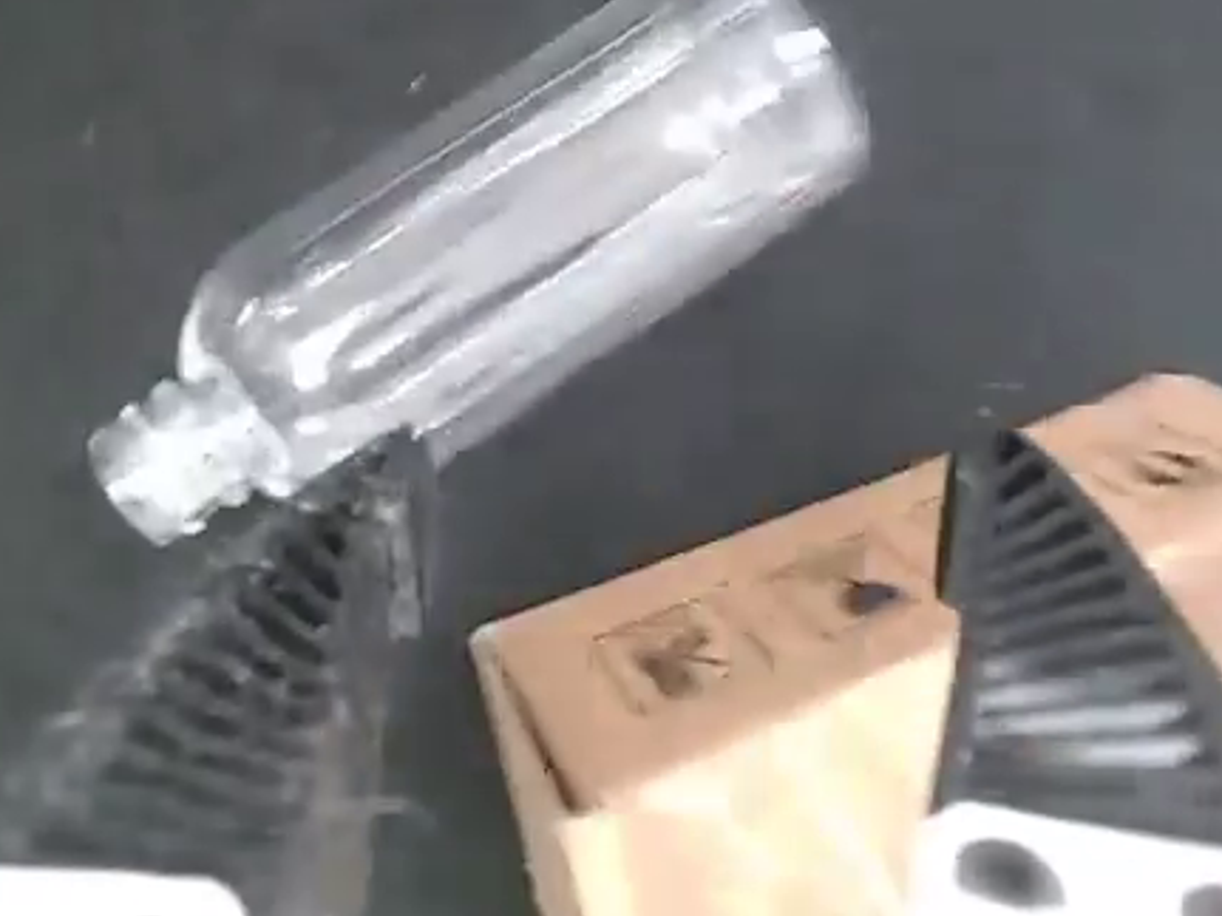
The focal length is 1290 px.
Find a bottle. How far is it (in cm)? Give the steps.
Location: (438, 287)
Endpoints: (111, 499), (827, 40)
Span in the image = √((827 - 111)² + (499 - 40)²) = 850 px
Real span ≈ 13.1 cm
Distance from the camera = focal length × real span / span in the image = 1290 × 13.1 / 850 = 19.9 cm
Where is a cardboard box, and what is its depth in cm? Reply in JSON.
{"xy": [715, 724], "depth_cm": 17.8}
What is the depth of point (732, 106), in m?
0.20
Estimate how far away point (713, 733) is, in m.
0.18
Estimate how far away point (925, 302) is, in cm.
22.7
